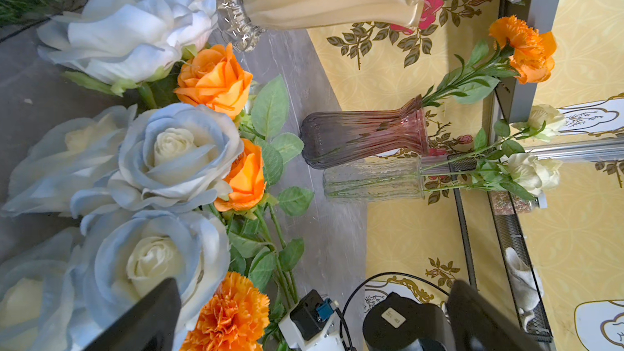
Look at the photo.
Operator: A curtain drawn sideways across the camera's view hides the marigold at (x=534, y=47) sooner than the purple vase. Was it drawn from the left or right?
Robot: right
Operator: Tap the purple vase on its side farthest from the marigold. Does it scoot left or right as the camera sees it?
Robot: right
Operator: Is the sign of range_to(the purple vase) minus range_to(the marigold) negative or positive?
Robot: positive
Operator: Suppose a cable pulls the purple vase and the marigold toward the lens at the same speed. Does the purple vase arrive first?
Robot: no
